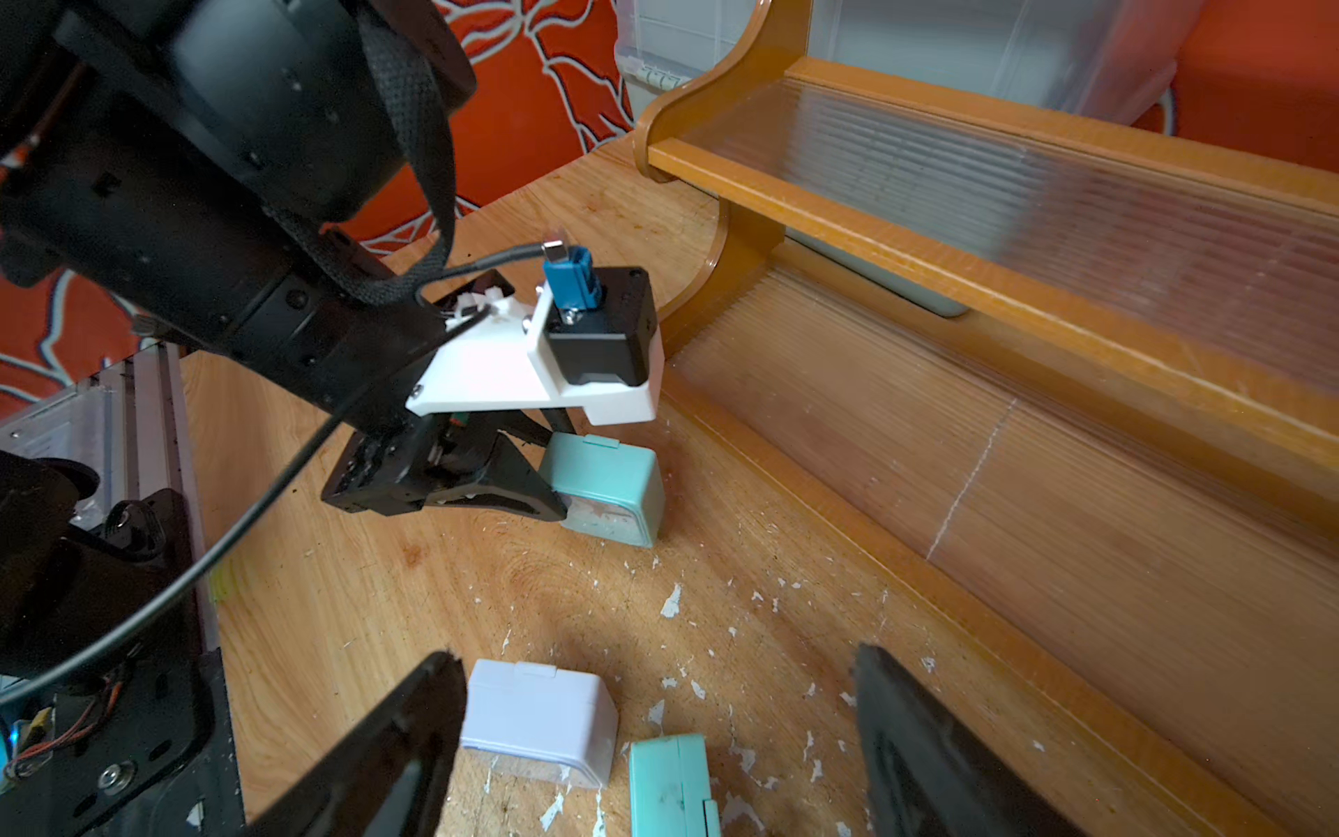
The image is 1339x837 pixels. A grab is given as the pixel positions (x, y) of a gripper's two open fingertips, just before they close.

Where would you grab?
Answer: [[528, 797], [566, 652]]

